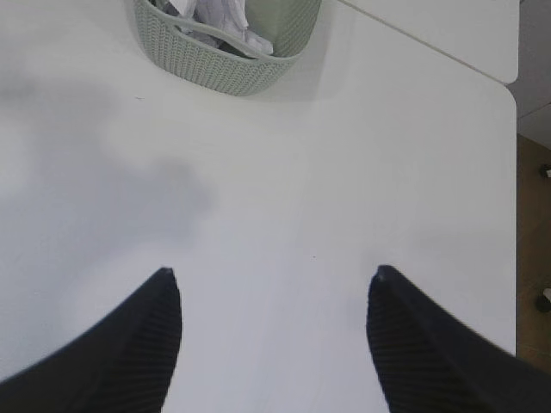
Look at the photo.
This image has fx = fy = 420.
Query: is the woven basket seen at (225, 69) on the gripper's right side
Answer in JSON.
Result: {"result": false}
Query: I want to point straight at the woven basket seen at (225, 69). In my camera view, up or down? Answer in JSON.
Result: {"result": "up"}
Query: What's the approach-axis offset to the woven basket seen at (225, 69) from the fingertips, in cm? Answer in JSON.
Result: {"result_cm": 27.7}
